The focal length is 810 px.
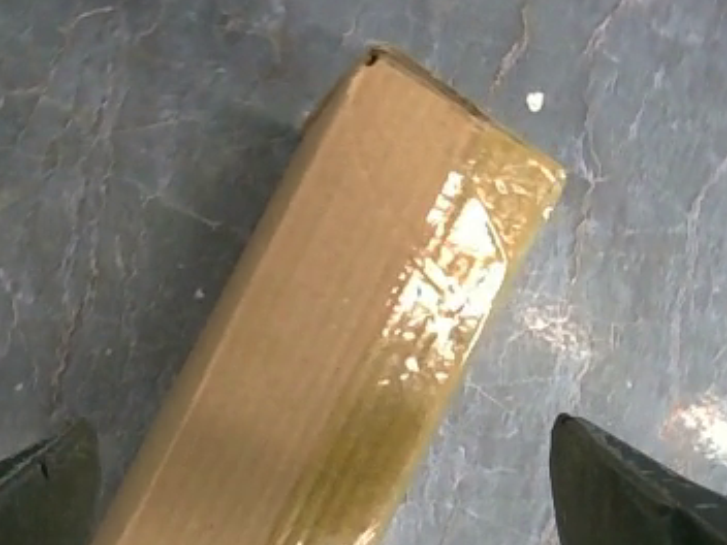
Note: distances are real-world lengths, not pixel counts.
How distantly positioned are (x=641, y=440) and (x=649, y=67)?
13.9 centimetres

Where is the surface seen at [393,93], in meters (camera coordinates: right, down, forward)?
(0.006, -0.039, 0.183)

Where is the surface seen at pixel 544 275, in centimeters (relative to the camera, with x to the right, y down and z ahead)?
(6.5, 0.2, 29.5)

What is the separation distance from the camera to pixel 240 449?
0.172m

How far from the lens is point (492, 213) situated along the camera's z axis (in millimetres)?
187

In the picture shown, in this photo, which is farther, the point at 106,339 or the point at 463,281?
the point at 106,339

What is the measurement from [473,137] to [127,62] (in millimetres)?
126

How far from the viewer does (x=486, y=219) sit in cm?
18.6

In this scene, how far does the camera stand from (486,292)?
0.610 ft

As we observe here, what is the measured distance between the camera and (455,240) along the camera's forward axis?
184 millimetres

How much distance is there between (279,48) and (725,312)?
0.195 meters

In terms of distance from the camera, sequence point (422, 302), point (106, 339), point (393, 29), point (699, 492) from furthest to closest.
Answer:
point (393, 29)
point (106, 339)
point (422, 302)
point (699, 492)

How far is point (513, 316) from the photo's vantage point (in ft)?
0.957

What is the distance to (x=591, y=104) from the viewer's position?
0.300 metres

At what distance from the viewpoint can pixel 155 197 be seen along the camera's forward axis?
258 mm

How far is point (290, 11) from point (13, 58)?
8.8cm

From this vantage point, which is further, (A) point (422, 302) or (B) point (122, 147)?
(B) point (122, 147)

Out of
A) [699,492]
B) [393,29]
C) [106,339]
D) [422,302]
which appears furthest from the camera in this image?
[393,29]

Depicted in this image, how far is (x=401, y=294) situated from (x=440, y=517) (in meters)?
0.133

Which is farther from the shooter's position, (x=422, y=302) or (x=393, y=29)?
(x=393, y=29)

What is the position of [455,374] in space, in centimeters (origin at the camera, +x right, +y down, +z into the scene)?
(2.1, 2.3, 18.4)

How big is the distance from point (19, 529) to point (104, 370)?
0.149 metres

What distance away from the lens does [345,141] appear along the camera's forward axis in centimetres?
18.0
